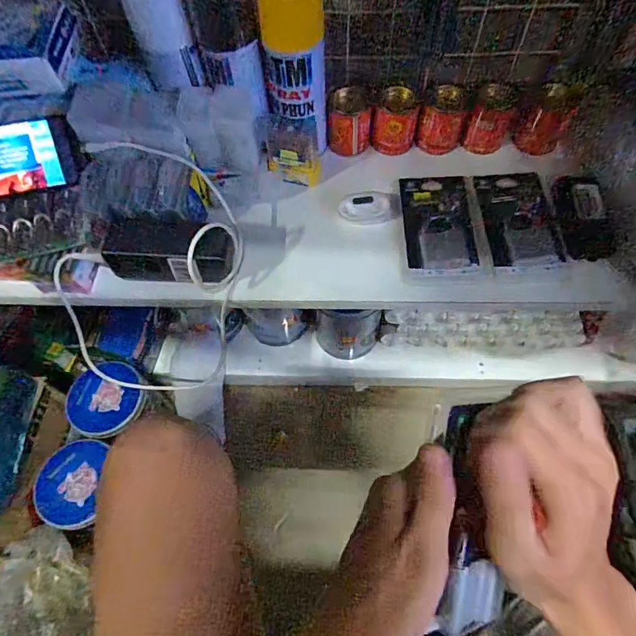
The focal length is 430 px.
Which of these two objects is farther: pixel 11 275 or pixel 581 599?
pixel 11 275

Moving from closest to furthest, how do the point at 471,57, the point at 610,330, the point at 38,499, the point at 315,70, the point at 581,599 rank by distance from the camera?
1. the point at 581,599
2. the point at 315,70
3. the point at 471,57
4. the point at 38,499
5. the point at 610,330

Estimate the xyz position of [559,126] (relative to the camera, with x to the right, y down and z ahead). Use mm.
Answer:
(295, -234, 526)

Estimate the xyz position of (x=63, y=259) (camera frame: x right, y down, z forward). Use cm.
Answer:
(-28.1, -6.5, 47.5)

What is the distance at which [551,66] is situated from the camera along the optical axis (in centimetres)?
50.8

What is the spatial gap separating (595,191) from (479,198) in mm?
133

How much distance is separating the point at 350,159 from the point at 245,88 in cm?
15.8

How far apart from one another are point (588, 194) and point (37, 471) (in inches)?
31.47

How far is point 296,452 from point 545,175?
0.583 meters

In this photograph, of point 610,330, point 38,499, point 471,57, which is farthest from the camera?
point 610,330

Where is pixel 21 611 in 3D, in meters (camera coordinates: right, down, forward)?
(-0.343, 0.340, 0.500)

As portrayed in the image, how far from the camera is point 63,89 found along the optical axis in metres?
0.490

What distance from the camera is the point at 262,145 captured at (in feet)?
1.719

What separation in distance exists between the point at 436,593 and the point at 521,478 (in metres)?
0.076

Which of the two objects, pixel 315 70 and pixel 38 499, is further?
pixel 38 499

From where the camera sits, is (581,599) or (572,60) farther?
(572,60)

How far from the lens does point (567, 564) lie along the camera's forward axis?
21.2 centimetres

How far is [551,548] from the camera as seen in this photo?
0.691ft

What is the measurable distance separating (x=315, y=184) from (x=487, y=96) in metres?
0.240

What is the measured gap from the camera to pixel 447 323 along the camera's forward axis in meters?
0.700

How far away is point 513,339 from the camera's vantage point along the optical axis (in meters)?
0.748

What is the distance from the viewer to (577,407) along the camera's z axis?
0.761 ft

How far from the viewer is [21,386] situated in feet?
1.896
